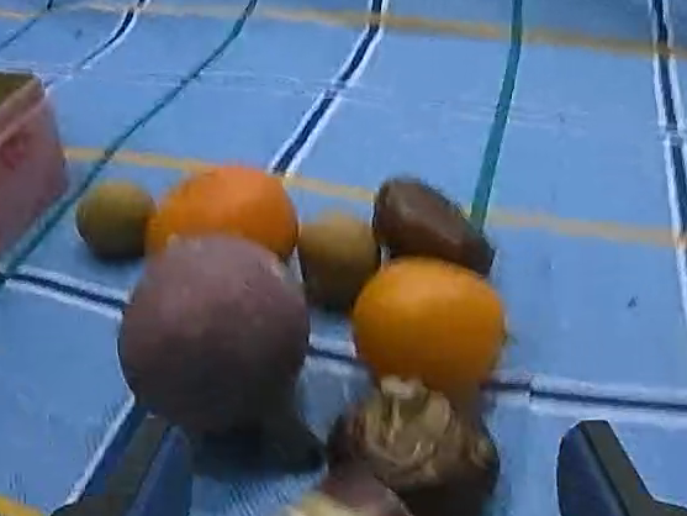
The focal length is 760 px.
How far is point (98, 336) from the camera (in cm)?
22.0
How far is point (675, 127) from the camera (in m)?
0.32
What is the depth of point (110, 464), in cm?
18.1
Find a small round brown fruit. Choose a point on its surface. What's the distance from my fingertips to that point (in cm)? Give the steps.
Where the fingertips would meet: pixel (375, 446), depth ~ 12.9 cm
Small round brown fruit: pixel (111, 220), depth ~ 24.6 cm
Forward = object depth - fingertip depth = 24.6 - 12.9 = 11.7 cm
Right of the fingertips ~ -8.8 cm
Down from the fingertips ~ -4.2 cm
Straight-line distance = sqrt(forward**2 + right**2 + down**2) = sqrt(11.7**2 + (-8.8)**2 + (-4.2)**2) = 15.2 cm
